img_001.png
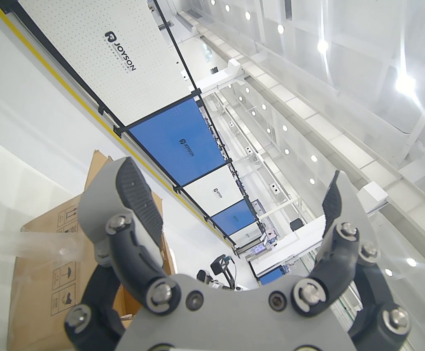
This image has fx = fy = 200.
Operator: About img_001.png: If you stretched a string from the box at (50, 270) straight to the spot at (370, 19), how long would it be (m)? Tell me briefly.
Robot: I'd say 5.35 meters.
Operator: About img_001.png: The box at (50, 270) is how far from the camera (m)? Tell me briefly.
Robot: About 0.35 meters.
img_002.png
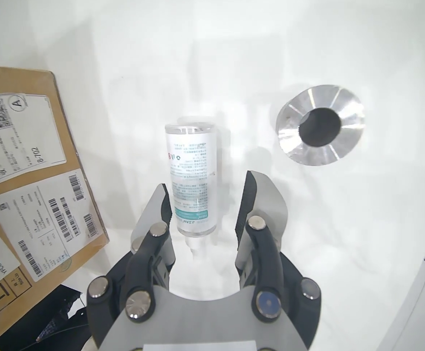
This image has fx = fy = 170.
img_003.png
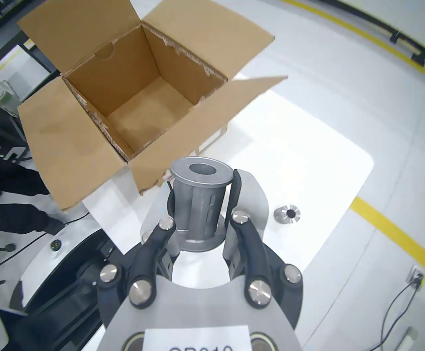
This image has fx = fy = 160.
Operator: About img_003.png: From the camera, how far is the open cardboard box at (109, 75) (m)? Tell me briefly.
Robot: Roughly 0.42 meters from the viewpoint.
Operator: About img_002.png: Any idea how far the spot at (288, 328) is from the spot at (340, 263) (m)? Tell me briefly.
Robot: Close to 0.15 meters.
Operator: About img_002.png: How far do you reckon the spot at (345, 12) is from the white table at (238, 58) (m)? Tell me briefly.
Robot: About 0.07 meters apart.
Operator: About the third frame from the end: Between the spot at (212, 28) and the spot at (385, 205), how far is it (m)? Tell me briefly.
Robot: Close to 8.95 meters.
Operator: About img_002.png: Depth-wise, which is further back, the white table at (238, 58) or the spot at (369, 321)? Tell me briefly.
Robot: The spot at (369, 321) is more distant.
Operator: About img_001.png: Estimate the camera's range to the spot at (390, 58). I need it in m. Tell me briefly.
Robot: The camera is 3.21 meters from the spot at (390, 58).
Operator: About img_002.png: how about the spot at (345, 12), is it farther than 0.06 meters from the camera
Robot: Yes.
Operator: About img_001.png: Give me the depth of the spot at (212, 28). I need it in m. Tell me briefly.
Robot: Roughly 7.85 meters from the viewpoint.
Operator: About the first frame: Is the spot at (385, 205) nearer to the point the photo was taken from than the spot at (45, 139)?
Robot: No.
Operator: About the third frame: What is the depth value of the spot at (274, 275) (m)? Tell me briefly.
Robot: It's about 0.07 meters away.
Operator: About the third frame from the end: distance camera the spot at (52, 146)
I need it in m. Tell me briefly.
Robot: The camera is 1.49 meters from the spot at (52, 146).
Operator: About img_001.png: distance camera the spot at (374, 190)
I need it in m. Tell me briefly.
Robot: It's 4.06 meters away.
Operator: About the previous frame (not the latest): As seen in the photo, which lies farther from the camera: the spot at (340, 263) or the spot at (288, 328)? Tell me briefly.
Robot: The more distant is the spot at (340, 263).
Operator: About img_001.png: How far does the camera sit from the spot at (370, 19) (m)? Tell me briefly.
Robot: Its depth is about 3.09 meters.
